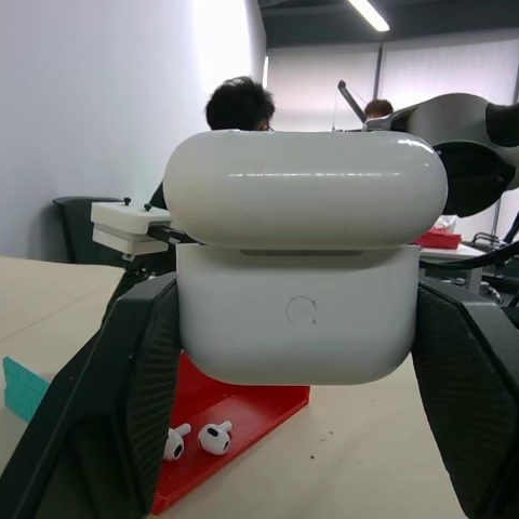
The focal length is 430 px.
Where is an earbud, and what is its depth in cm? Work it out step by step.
Pixel: (214, 438)
Opposite edges: (198, 438), (229, 438)
Size in pixels = 229 - 198 = 31 px
Actual size: about 1.8 cm
Distance = focal length * actual size / size in pixels = 430 * 1.8 / 31 = 25.0 cm
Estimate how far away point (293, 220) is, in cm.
7.4
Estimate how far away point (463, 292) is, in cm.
8.4
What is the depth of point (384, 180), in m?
0.073
